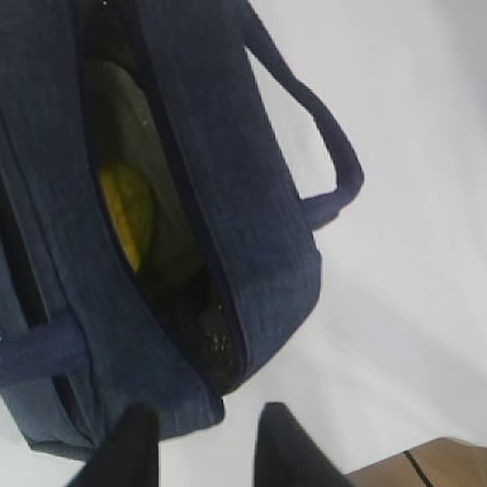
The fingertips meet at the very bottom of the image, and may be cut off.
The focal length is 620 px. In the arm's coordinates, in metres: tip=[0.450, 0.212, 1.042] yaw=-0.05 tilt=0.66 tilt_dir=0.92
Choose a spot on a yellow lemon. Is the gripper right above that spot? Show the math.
Yellow lemon: pixel (123, 213)
Going straight down, the gripper lands at: (37, 416)
Gap right in the image ≈ 0.031 m
Gap up in the image ≈ 0.098 m
Image right, in the arm's axes = (cos(yaw), sin(yaw)) = (cos(-0.05), sin(-0.05)) = (0.999, -0.050)
Image up, in the arm's axes = (-sin(yaw), cos(yaw)) = (0.050, 0.999)
Move = gap right × image right + gap up × image up = 0.031 × (0.999, -0.050) + 0.098 × (0.050, 0.999) = (0.036, 0.096) m
Goal = tip + move = (0.450, 0.212) + (0.036, 0.096) = (0.486, 0.308) m
Length of the move = √(0.036² + 0.096²) = 0.103 m
Lined up (within 0.02 m)? 0.103 ≥ 0.02, so no
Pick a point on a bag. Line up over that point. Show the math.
Bag: pixel (45, 189)
Going straight down, the gripper lands at: (37, 416)
Gap right in the image ≈ -0.019 m
Gap up in the image ≈ 0.081 m
Image right, in the arm's axes = (cos(yaw), sin(yaw)) = (cos(-0.05), sin(-0.05)) = (0.999, -0.050)
Image up, in the arm's axes = (-sin(yaw), cos(yaw)) = (0.050, 0.999)
Move = gap right × image right + gap up × image up = -0.019 × (0.999, -0.050) + 0.081 × (0.050, 0.999) = (-0.015, 0.082) m
Goal = tip + move = (0.450, 0.212) + (-0.015, 0.082) = (0.435, 0.294) m
Length of the move = √((-0.015)² + 0.082²) = 0.083 m
Lined up before the move (within 0.02 m)? 0.083 ≥ 0.02, so no
